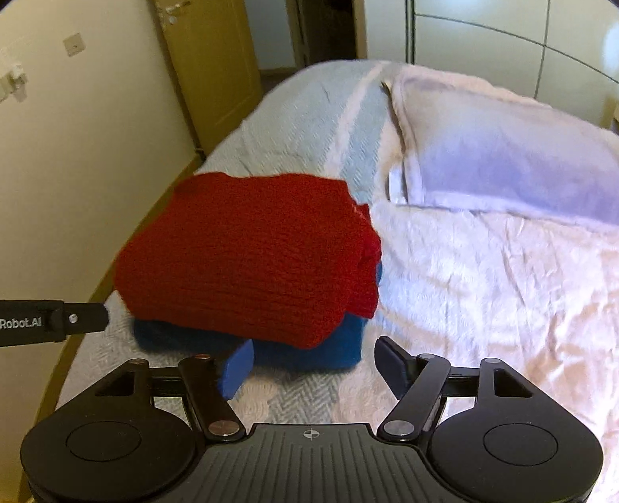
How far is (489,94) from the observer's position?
0.722 meters

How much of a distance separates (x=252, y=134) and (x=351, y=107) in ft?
0.788

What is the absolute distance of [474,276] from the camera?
35.6 centimetres

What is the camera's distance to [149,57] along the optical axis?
1050 millimetres

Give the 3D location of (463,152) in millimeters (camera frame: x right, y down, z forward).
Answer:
(248, -164, 419)

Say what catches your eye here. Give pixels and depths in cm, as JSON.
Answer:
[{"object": "dark blue folded garment", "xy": [313, 353], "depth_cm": 28.2}]

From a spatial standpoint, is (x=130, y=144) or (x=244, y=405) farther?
(x=130, y=144)

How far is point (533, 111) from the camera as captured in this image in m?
0.504

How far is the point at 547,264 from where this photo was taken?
34.9 centimetres

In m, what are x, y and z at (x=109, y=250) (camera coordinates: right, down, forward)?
(-0.894, -0.017, 1.117)

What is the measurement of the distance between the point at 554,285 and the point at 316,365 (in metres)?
0.362

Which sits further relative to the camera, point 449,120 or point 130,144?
point 130,144

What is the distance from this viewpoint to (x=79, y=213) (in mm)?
943

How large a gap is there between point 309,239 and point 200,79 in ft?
4.926

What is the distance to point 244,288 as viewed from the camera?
10.27 inches

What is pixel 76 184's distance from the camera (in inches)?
35.40

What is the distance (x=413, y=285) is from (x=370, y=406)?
15.9 cm

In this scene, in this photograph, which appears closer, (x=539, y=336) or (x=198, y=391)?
(x=198, y=391)
